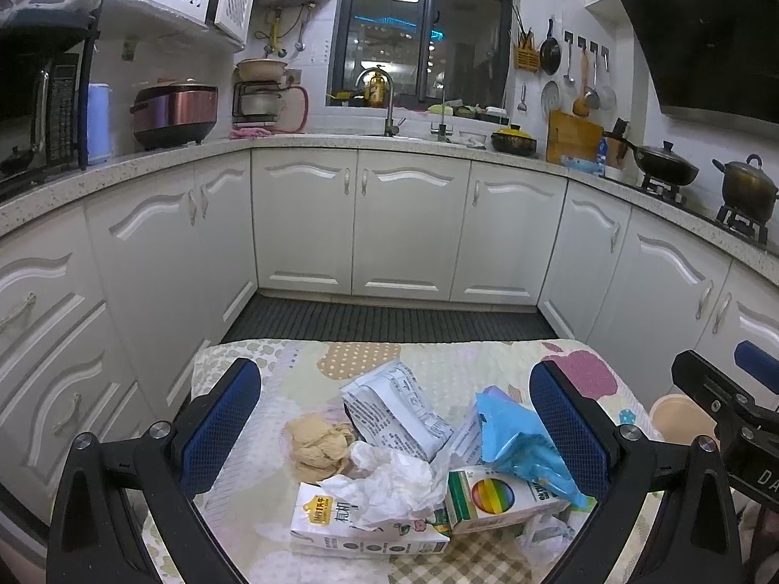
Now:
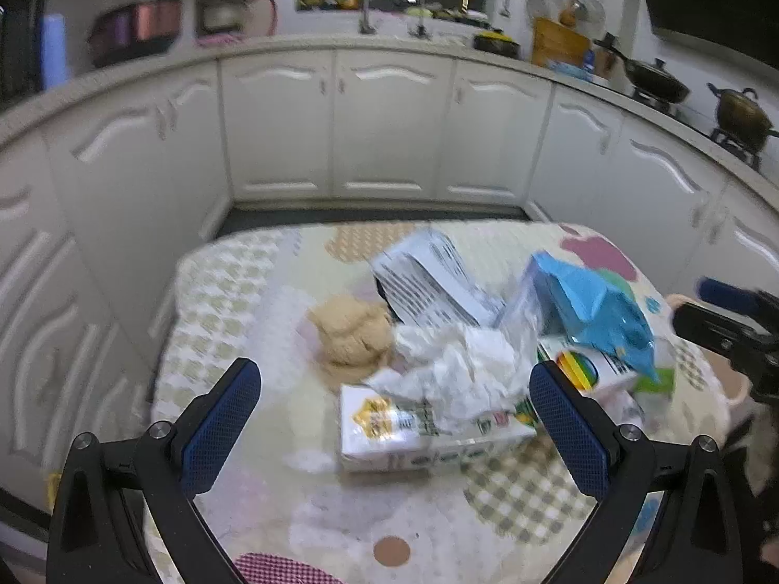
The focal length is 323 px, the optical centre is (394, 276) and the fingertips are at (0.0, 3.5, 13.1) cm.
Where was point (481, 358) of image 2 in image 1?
[400, 480]
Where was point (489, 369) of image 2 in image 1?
[406, 488]
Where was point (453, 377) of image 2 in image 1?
[376, 491]
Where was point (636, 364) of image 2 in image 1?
[560, 491]
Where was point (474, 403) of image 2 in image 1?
[387, 512]
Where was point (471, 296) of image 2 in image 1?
[421, 424]
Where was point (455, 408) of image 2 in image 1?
[370, 514]
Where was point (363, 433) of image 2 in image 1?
[308, 518]
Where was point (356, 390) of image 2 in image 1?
[310, 487]
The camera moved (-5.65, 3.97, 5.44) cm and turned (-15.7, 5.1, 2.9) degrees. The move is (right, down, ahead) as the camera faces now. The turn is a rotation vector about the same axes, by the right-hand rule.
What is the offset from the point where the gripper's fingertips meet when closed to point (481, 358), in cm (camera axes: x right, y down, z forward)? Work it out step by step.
In image 1: (400, 480)
Lens distortion: large, but it mostly cancels out here
Without the rotation = (400, 480) rotated by (15.7, -5.1, -2.9) degrees = (379, 372)
Disparity in x = 379 − 481 = -102 px
Pixels from centre = 379 − 394 = -15 px
Depth = (focal length × move right − pixels from centre × move ahead) ÷ disparity = (323 × (-5.65) − (-15) × 5.44) ÷ (-102) = (-1824.95 − (-81.6)) ÷ (-102) = -1743.35 ÷ (-102) = 17.1 cm
Right of the camera ≈ 4.8 cm
Down from the camera ≈ 4.6 cm
From the fingertips = (right, down, depth) − fingertips = (4.8, 4.6, 17.1) − (0.0, 3.5, 13.1) = (4.8, 1.1, 4.0) cm
If I closed now, would that point be between the fingertips? no
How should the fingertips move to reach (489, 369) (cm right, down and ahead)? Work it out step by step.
In image 1: (406, 488)
Lens distortion: large, but it mostly cancels out here
Without the rotation = (406, 488) rotated by (15.7, -5.1, -2.9) degrees = (385, 378)
Disparity in x = 385 − 489 = -104 px
Pixels from centre = 385 − 394 = -9 px
Depth = (focal length × move right − pixels from centre × move ahead) ÷ disparity = (323 × (-5.65) − (-9) × 5.44) ÷ (-104) = (-1824.95 − (-48.96)) ÷ (-104) = -1775.99 ÷ (-104) = 17.1 cm
Right of the camera ≈ 5.3 cm
Down from the camera ≈ 5.2 cm
From the fingertips = (right, down, depth) − fingertips = (5.3, 5.2, 17.1) − (0.0, 3.5, 13.1) = (5.3, 1.7, 4.0) cm
If I closed now, would that point be between the fingertips? no
